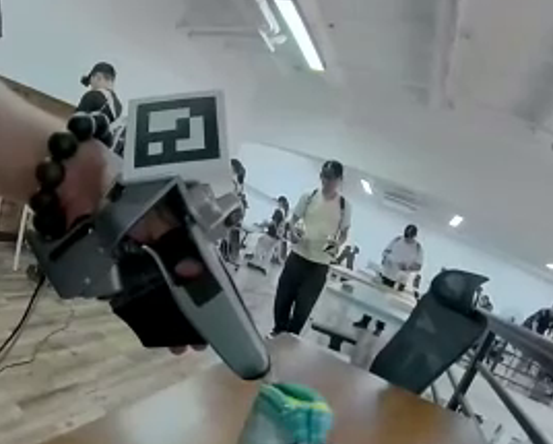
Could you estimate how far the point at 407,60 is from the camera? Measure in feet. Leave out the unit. 11.3
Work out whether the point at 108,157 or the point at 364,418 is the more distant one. point at 364,418
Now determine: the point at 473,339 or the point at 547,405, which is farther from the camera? point at 547,405
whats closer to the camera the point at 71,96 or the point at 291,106 point at 71,96
